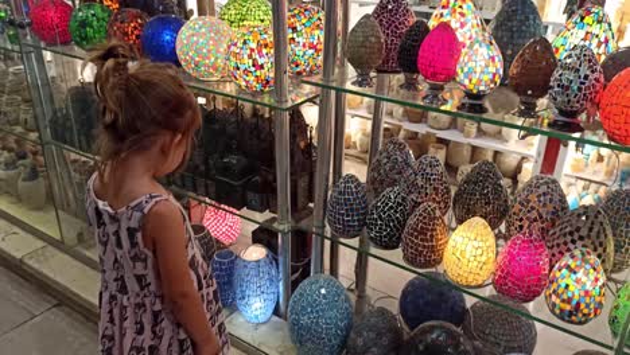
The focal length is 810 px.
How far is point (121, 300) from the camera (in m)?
1.814
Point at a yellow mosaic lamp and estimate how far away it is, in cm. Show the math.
Position in the image: (470, 253)
Edge pixels: (463, 285), (478, 217)
Size in pixels = sqrt((478 - 463)^2 + (285 - 217)^2) = 70 px
True size ≈ 15.5 cm
Distance = focal length * true size / size in pixels = 810 * 15.5 / 70 = 179.4 cm
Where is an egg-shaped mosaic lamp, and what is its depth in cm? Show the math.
Position in the image: (575, 88)
Edge pixels: (562, 131), (586, 47)
Size in pixels = sqrt((586 - 562)^2 + (131 - 47)^2) = 87 px
True size ≈ 16.9 cm
Distance = focal length * true size / size in pixels = 810 * 16.9 / 87 = 157.3 cm
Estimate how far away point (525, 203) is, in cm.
179.9
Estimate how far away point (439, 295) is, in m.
2.074
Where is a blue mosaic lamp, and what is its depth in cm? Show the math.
Position in the image: (256, 284)
Edge pixels: (255, 245), (257, 323)
Size in pixels = sqrt((257 - 255)^2 + (323 - 245)^2) = 78 px
True size ≈ 22.0 cm
Distance = focal length * true size / size in pixels = 810 * 22.0 / 78 = 228.5 cm
